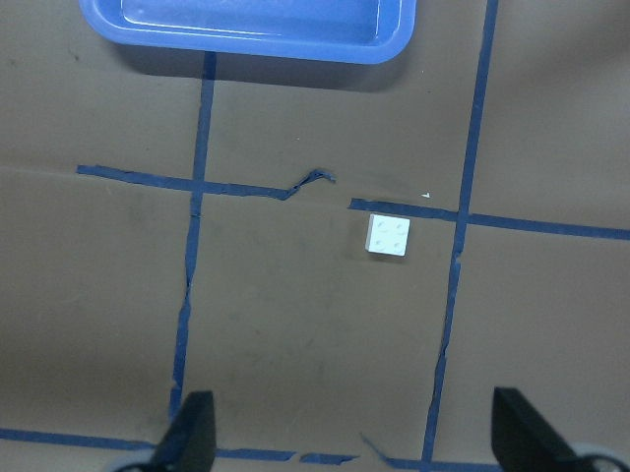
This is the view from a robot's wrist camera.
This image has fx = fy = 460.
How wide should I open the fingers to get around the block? 3 cm
